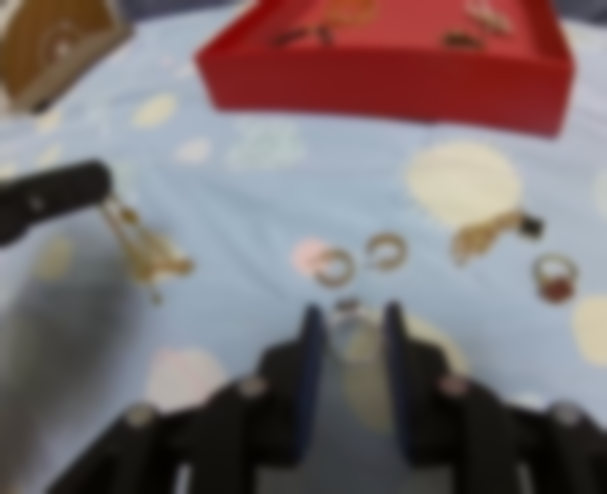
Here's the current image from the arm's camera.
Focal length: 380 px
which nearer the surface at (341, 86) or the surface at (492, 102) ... the surface at (492, 102)
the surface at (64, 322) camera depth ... 18.7 cm
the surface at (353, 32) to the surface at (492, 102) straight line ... 18.2 cm
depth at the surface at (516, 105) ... 17.0 cm
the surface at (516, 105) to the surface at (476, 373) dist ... 14.3 cm
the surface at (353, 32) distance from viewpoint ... 30.1 cm
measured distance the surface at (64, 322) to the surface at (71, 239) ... 6.5 cm
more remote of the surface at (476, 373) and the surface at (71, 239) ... the surface at (71, 239)
